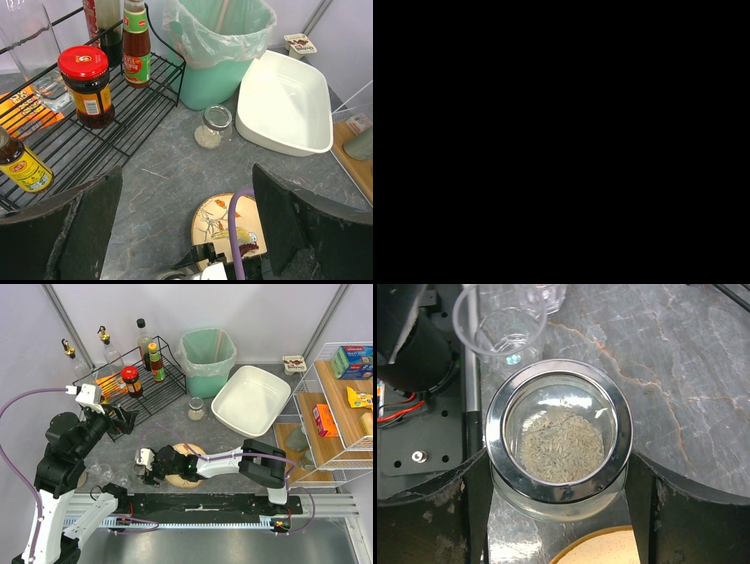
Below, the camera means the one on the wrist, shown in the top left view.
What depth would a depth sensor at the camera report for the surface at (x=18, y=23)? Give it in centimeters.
28.3
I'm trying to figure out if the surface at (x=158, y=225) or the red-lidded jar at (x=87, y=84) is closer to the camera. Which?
red-lidded jar at (x=87, y=84)
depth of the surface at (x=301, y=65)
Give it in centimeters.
76.5
